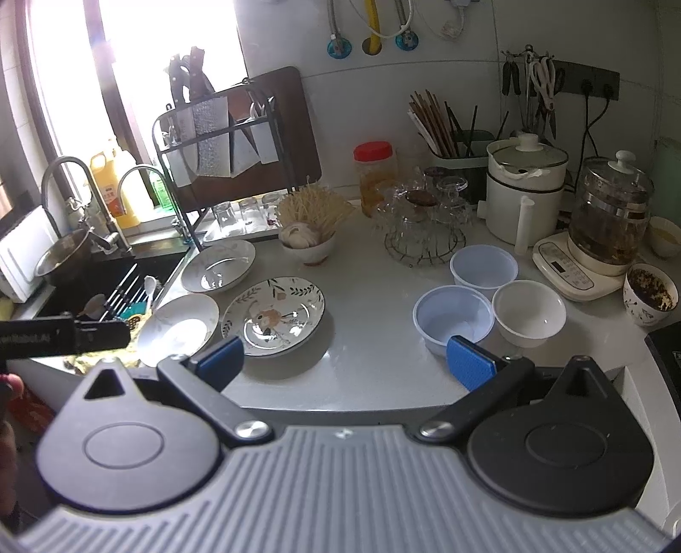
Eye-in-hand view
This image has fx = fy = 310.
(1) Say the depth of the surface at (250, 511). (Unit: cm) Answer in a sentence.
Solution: From the lens, the surface at (250, 511) is about 3.4 cm away.
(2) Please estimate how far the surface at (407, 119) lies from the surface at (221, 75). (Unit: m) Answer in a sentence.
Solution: The segment joining the surface at (407, 119) and the surface at (221, 75) has a length of 0.500 m.
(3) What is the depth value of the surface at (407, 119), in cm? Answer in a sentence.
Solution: The depth of the surface at (407, 119) is 69.4 cm.
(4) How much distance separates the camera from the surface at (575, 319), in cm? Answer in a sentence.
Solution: From where the picture was taken, the surface at (575, 319) is about 40.9 cm away.
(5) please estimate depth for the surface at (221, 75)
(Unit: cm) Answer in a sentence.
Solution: The surface at (221, 75) sits 68.2 cm from the camera.
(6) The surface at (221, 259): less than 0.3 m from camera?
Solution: No.
